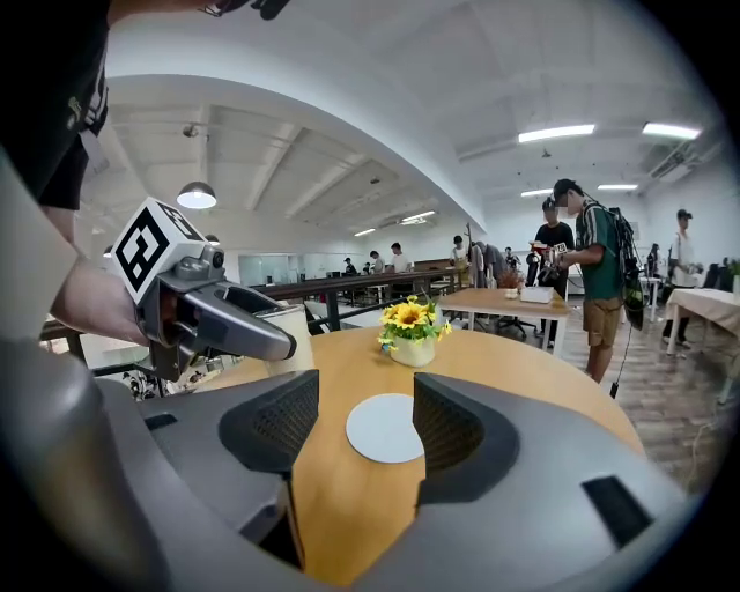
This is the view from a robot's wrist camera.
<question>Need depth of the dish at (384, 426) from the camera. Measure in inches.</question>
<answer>9.9 inches</answer>
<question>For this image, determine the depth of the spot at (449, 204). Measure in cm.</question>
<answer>264.8 centimeters</answer>
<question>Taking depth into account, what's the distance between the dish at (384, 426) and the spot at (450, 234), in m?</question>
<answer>6.312 meters</answer>
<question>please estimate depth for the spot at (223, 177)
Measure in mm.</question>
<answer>3051 millimeters</answer>
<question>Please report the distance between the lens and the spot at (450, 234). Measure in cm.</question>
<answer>548.7 centimeters</answer>
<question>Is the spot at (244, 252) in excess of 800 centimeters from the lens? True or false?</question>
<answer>False</answer>
